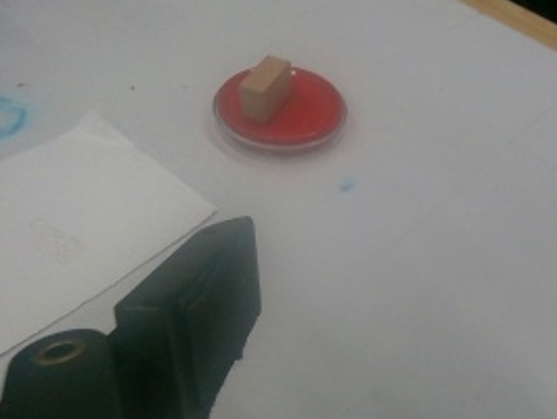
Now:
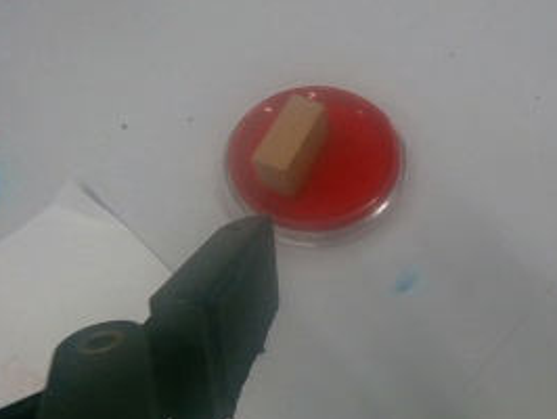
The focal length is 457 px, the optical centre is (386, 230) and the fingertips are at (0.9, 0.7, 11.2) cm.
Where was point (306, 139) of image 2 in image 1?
[278, 77]
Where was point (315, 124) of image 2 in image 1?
[284, 71]
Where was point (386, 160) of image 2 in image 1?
[333, 110]
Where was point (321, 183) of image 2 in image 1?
[286, 117]
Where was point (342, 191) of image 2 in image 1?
[301, 124]
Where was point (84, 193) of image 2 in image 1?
[101, 121]
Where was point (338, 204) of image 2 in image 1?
[298, 130]
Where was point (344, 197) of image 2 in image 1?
[303, 127]
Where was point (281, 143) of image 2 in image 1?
[260, 76]
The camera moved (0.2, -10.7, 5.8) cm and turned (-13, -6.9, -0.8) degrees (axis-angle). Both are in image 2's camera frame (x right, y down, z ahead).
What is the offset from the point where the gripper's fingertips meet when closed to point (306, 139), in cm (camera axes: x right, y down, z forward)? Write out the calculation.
Match in image 1: (278, 77)
Lens distortion: small
Corrected for the turn = (278, 77) rotated by (13, 6.9, 0.8) degrees = (329, -46)
Shift in y = -46 - 139 = -185 px
Pixels from centre = -46 - 230 = -276 px
Depth = (focal length * move down - pixels from centre * move ahead) / shift = (457 * (-10.7) - (-276) * 5.8) / (-185) = (-4889.9 - (-1600.8)) / (-185) = -3289.1 / (-185) = 17.8 cm
Right of the camera = (x - centre x) * depth / focal length = (306 - 386) * 17.8 / 457 = -3.1 cm
Down from the camera = (y - centre y) * depth / focal length = (139 - 230) * 17.8 / 457 = -3.5 cm
Offset = (right, down, depth) - fingertips = (-3.1, -3.5, 17.8) - (0.9, 0.7, 11.2) = (-4.0, -4.2, 6.6) cm
Would the fingertips close on that exact spot? no
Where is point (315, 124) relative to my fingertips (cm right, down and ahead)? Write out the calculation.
Match in image 1: (284, 71)
Lens distortion: small
Corrected for the turn = (284, 71) rotated by (13, 6.9, 0.8) degrees = (336, -54)
Shift in y = -54 - 124 = -178 px
Pixels from centre = -54 - 230 = -284 px
Depth = (focal length * move down - pixels from centre * move ahead) / shift = (457 * (-10.7) - (-284) * 5.8) / (-178) = (-4889.9 - (-1647.2)) / (-178) = -3242.7 / (-178) = 18.2 cm
Right of the camera = (x - centre x) * depth / focal length = (315 - 386) * 18.2 / 457 = -2.8 cm
Down from the camera = (y - centre y) * depth / focal length = (124 - 230) * 18.2 / 457 = -4.2 cm
Offset = (right, down, depth) - fingertips = (-2.8, -4.2, 18.2) - (0.9, 0.7, 11.2) = (-3.7, -4.9, 7.0) cm
Would the fingertips close on that exact spot? no
